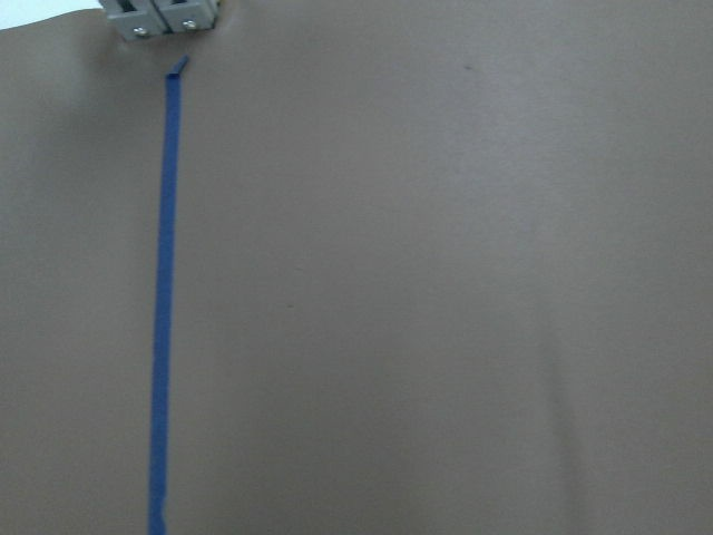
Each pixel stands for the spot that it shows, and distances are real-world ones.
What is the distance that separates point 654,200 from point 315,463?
0.26 meters

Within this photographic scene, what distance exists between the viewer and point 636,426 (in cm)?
29.7

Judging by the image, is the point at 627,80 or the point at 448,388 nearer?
the point at 448,388

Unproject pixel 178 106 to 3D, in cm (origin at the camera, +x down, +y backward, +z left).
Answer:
(-11.0, -35.5, 12.3)

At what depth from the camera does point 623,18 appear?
349mm

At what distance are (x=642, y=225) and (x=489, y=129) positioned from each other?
0.369 feet

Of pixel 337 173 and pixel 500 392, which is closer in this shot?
pixel 500 392

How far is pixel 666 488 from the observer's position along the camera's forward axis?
0.950 ft

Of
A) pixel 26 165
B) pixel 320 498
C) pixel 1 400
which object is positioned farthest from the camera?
pixel 26 165

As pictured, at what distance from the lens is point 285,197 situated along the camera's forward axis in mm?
337

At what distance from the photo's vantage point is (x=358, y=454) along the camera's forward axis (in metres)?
0.30

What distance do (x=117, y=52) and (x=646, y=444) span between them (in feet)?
1.40

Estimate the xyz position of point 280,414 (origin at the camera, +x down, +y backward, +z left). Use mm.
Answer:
(89, -309, 47)

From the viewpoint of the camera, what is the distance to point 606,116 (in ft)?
1.10

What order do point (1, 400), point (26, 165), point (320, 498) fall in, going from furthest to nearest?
point (26, 165), point (1, 400), point (320, 498)

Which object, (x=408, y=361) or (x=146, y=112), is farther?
(x=146, y=112)

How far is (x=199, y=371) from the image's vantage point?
317mm

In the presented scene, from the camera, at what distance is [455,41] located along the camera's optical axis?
1.157 ft

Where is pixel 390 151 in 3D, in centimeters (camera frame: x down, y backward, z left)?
(-7.6, -33.9, -2.1)

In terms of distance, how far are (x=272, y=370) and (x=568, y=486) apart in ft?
0.60

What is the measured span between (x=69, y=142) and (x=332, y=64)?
18.9 cm

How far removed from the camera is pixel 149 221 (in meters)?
0.34

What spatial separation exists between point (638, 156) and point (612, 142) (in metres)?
0.02
